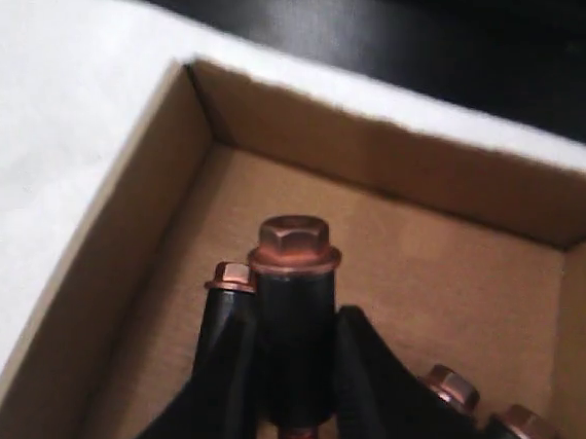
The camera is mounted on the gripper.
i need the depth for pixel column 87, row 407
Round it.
I'd estimate 20 centimetres.

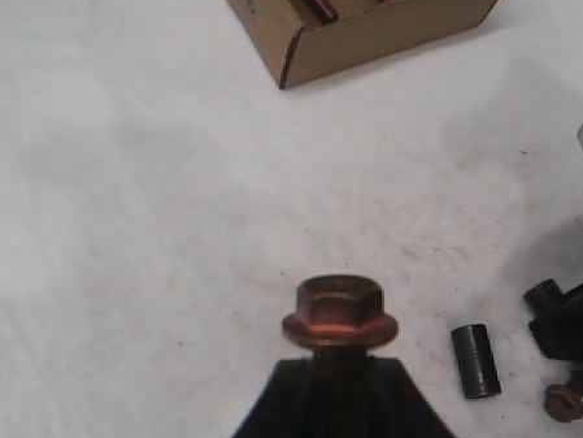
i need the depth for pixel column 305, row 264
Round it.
I'd estimate 32 centimetres.

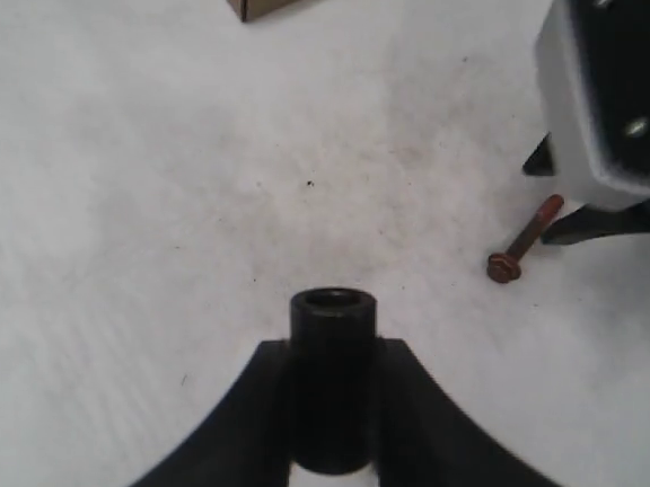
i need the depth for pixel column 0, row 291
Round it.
I'd estimate 29 centimetres.

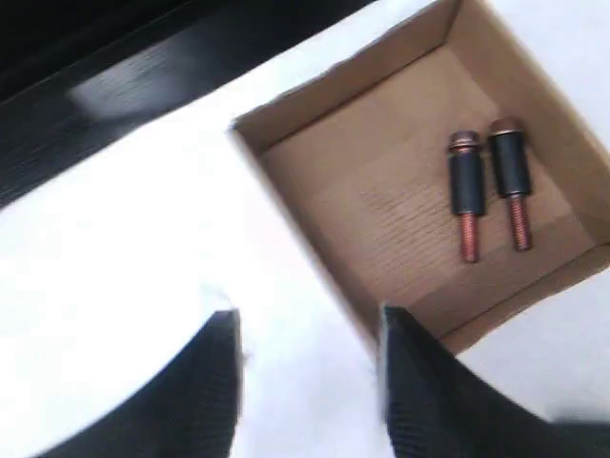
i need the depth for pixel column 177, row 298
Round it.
I'd estimate 29 centimetres.

